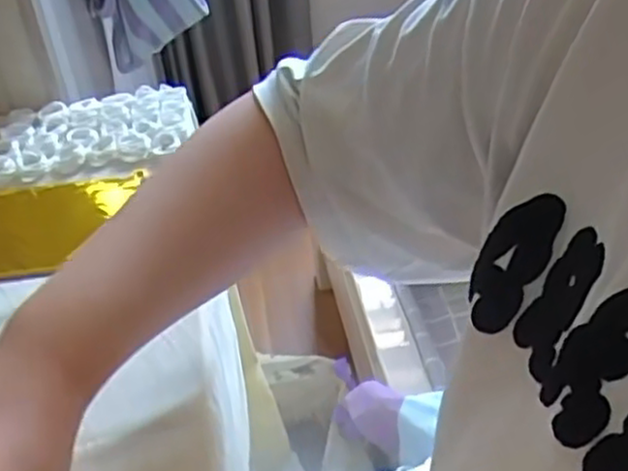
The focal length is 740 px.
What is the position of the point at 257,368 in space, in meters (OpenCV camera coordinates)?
(-0.083, 0.195, 1.080)

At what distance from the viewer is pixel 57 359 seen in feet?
1.119

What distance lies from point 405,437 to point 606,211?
51.9 cm

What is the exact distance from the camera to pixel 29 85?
0.751 meters

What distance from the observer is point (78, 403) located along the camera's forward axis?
347 mm

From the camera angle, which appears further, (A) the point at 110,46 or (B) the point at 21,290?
(A) the point at 110,46

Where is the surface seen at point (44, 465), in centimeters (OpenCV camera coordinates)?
(-11.6, 9.9, 31.9)

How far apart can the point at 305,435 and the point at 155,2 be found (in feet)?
2.369

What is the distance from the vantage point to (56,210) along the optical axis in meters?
0.624

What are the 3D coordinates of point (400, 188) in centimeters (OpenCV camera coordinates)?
(4.4, -2.4, 37.2)

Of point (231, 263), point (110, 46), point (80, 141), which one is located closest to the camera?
point (231, 263)

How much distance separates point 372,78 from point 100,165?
353 mm

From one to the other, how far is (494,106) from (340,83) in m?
0.103

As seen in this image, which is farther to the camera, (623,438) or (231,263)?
(231,263)

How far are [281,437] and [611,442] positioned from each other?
851 millimetres

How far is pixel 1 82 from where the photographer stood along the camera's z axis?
0.739 metres

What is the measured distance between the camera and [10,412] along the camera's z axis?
0.317 m

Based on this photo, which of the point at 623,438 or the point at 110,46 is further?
the point at 110,46

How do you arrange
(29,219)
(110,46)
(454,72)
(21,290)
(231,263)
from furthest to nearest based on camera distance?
(110,46) > (29,219) > (21,290) > (231,263) > (454,72)

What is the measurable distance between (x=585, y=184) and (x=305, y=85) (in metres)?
0.182

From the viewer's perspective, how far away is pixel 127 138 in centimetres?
67.5

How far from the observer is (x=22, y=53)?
2.435 feet

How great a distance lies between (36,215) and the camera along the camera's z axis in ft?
2.024
